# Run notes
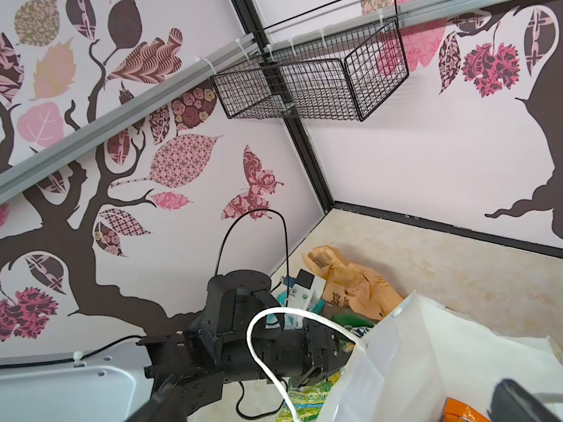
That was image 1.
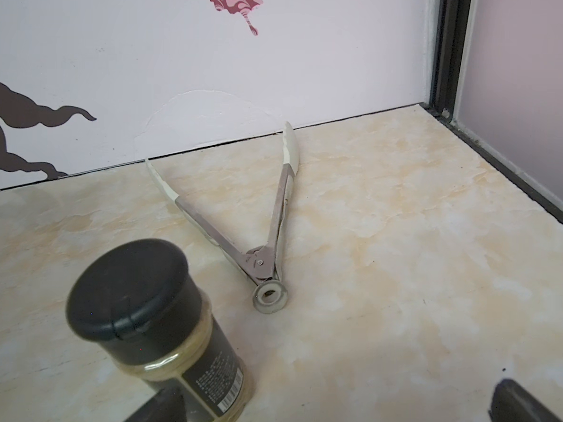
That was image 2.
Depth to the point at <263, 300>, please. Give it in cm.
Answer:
Seen from the camera, the point at <263, 300> lies at a depth of 23.2 centimeters.
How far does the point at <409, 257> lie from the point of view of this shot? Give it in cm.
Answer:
Measured from the camera, the point at <409, 257> is 24.0 centimeters away.
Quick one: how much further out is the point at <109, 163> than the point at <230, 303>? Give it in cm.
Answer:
The distance from the camera to the point at <109, 163> exceeds that to the point at <230, 303> by 24.9 centimeters.
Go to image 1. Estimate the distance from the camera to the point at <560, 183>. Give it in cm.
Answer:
The point at <560, 183> has a depth from the camera of 46.6 centimeters.
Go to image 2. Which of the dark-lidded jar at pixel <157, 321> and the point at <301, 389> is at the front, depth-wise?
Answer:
Of the dark-lidded jar at pixel <157, 321> and the point at <301, 389>, the shallower in depth is the dark-lidded jar at pixel <157, 321>.
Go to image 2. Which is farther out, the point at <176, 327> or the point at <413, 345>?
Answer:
Of the point at <176, 327> and the point at <413, 345>, the more distant from the viewpoint is the point at <413, 345>.
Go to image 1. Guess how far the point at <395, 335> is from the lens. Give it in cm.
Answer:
The picture puts the point at <395, 335> at a depth of 28.0 centimeters.
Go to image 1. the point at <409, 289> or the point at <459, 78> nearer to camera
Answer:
Depth-wise, of the point at <409, 289> and the point at <459, 78>, the nearer is the point at <459, 78>.
